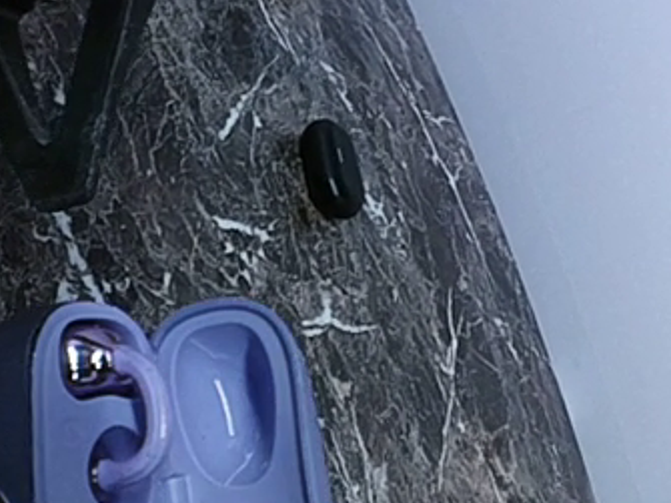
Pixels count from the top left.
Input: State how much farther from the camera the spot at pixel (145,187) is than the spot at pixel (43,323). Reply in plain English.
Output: The spot at pixel (145,187) is 220 mm farther back.
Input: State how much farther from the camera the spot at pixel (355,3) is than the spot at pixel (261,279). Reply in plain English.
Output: The spot at pixel (355,3) is 269 mm farther back.
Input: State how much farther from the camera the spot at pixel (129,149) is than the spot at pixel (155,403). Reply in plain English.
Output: The spot at pixel (129,149) is 212 mm farther back.
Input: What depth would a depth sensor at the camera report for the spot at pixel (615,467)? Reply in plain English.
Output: Approximately 621 mm.
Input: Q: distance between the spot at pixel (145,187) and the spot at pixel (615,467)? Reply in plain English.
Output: Straight line: 541 mm.
